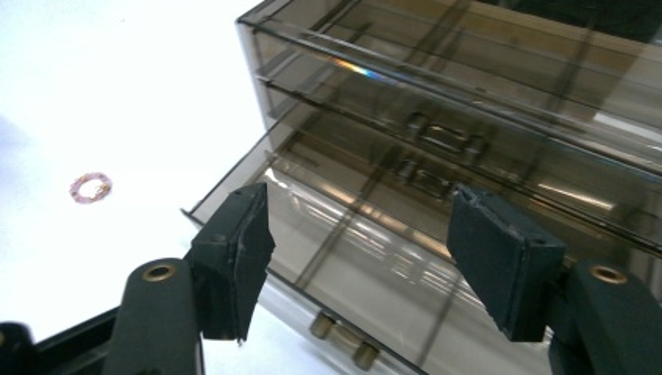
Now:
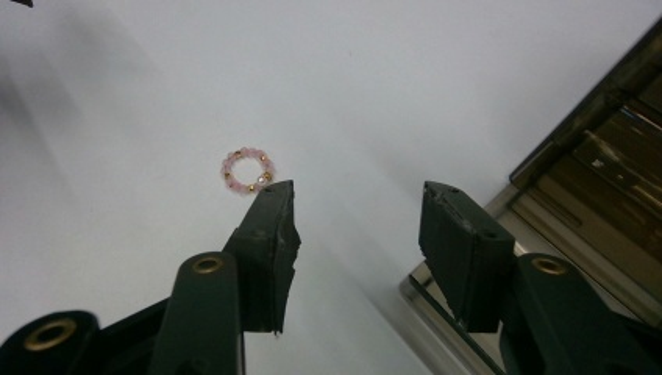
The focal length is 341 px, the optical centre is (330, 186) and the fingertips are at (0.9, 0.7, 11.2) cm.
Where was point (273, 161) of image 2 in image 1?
[110, 177]
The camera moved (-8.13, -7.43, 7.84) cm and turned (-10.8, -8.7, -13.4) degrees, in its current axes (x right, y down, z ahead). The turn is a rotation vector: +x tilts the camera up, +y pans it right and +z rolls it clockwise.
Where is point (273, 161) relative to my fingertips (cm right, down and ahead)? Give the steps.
In image 1: (110, 177)
Lens distortion: small
Without the rotation = (110, 177) rotated by (10.8, 8.7, 13.4) degrees = (186, 72)
Parallax in y = 72 - 161 = -89 px
Pixels from centre = 72 - 186 = -114 px
Depth = (focal length * move down - pixels from centre * move ahead) / parallax = (341 * (-7.43) - (-114) * 7.84) / (-89) = (-2533.63 - (-893.76)) / (-89) = -1639.87 / (-89) = 18.4 cm
Right of the camera = (x - centre x) * depth / focal length = (273 - 330) * 18.4 / 341 = -3.1 cm
Down from the camera = (y - centre y) * depth / focal length = (161 - 186) * 18.4 / 341 = -1.3 cm
From the fingertips = (right, down, depth) - fingertips = (-3.1, -1.3, 18.4) - (0.9, 0.7, 11.2) = (-4.0, -2.0, 7.2) cm
Between the fingers? no
